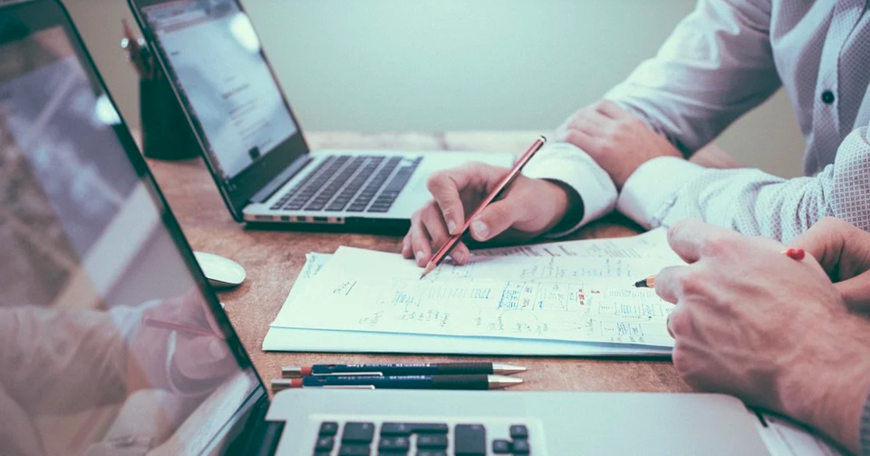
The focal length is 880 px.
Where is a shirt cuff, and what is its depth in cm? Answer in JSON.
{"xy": [576, 179], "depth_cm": 79.6}
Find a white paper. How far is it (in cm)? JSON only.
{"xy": [497, 294], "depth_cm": 64.3}
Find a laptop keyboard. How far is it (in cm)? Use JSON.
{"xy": [351, 185], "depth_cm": 86.6}
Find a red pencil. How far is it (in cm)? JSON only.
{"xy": [485, 204], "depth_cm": 72.0}
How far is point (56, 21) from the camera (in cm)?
47.8
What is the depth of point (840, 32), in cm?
82.9
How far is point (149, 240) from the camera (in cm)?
50.4
